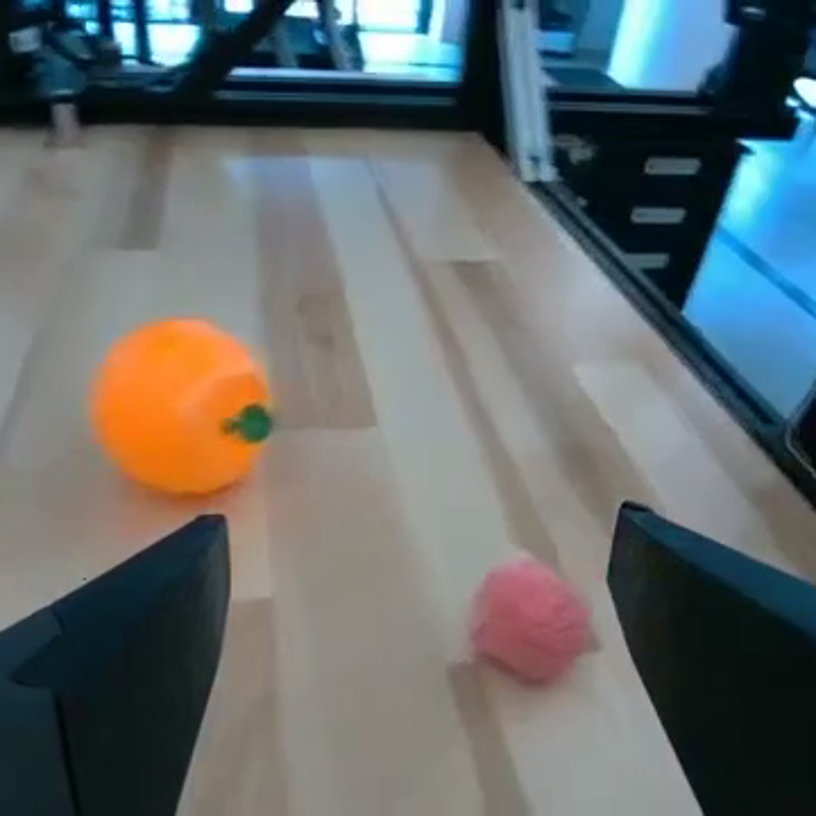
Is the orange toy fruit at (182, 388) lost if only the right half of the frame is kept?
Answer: yes
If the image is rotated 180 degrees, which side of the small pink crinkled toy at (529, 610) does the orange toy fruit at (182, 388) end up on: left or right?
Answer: right
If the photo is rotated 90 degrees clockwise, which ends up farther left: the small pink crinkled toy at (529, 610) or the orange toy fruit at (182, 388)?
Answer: the small pink crinkled toy
